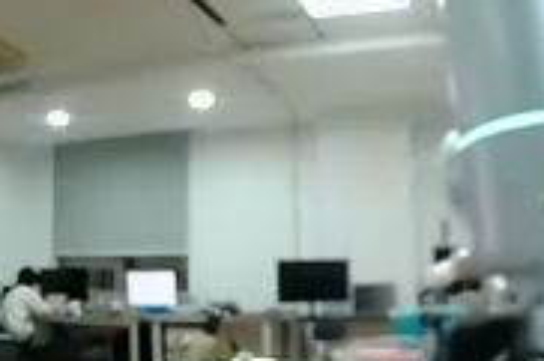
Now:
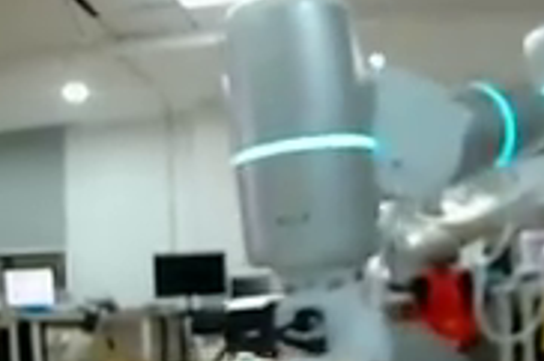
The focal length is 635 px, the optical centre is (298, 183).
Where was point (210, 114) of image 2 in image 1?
[334, 123]
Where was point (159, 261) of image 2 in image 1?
[283, 266]
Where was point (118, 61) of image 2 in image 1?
[244, 69]
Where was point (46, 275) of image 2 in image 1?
[168, 277]
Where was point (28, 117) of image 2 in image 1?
[153, 123]
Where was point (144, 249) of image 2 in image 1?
[268, 254]
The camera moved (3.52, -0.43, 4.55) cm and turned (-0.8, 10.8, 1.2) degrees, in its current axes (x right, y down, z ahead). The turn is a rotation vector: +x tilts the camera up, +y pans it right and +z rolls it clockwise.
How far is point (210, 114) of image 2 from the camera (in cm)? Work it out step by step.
In image 1: (334, 123)
Lens distortion: small
With the camera's turn undone = (334, 123) rotated by (0.8, -10.8, -1.2) degrees = (212, 114)
Parallax in x = 212 − 210 = 2 px, too small to triangulate
Depth by eye ≈ 514.3 cm
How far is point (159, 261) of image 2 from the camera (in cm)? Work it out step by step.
In image 1: (283, 266)
Lens distortion: small
With the camera's turn undone = (283, 266) rotated by (0.8, -10.8, -1.2) degrees = (163, 260)
Parallax in x = 163 − 159 = 4 px, too small to triangulate
Depth by eye ≈ 474.4 cm
